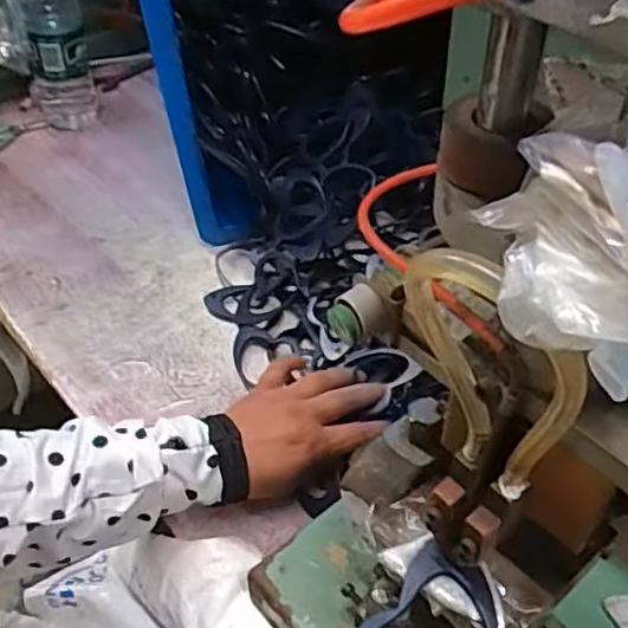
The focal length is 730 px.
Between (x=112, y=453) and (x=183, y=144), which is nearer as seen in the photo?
(x=112, y=453)

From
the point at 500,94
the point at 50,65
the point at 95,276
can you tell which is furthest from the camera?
the point at 50,65

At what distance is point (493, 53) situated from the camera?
0.208 m

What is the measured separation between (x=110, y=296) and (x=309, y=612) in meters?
0.380

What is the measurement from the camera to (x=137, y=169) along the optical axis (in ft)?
2.752

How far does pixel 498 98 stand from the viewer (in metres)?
0.219

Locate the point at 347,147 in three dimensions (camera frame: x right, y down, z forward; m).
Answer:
(0.030, -0.150, 0.667)

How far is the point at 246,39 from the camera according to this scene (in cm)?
69.6

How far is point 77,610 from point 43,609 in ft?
0.098

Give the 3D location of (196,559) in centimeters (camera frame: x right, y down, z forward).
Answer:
(-8.1, 17.0, 49.2)

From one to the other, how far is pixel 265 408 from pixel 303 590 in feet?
0.436

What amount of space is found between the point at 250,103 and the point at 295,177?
0.086 meters

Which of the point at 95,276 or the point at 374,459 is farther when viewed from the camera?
the point at 95,276

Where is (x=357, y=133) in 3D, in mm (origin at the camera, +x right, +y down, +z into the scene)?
(40, -162, 667)

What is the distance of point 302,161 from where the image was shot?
26.87 inches

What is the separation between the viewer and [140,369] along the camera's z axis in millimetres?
637

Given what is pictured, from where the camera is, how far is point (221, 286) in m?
0.708

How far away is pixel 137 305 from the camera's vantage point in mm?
693

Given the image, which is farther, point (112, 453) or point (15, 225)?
point (15, 225)

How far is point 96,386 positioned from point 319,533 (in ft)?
0.846

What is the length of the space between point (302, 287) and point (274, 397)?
14.8cm

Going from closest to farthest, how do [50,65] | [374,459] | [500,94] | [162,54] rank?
[500,94] < [374,459] < [162,54] < [50,65]

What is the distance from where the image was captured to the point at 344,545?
1.518 ft
